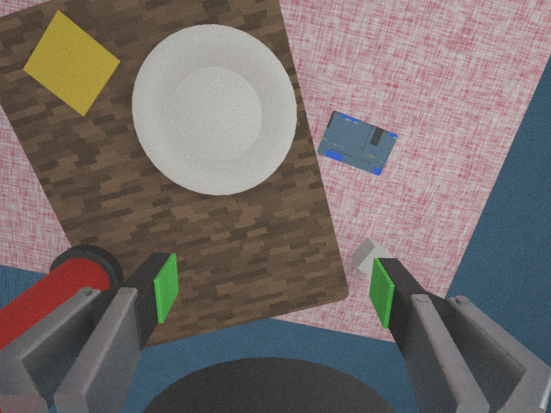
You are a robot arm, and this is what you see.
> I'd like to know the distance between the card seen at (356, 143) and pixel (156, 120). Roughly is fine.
About 239 millimeters
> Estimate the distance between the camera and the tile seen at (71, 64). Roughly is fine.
About 372 millimeters
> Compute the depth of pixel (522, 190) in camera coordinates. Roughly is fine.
About 1179 millimeters
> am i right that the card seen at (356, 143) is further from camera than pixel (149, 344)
Nope
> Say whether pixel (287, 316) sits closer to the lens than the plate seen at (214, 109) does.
Nope
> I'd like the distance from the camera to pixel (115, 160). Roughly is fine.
About 406 millimeters
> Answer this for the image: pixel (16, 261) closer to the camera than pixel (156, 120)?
Nope
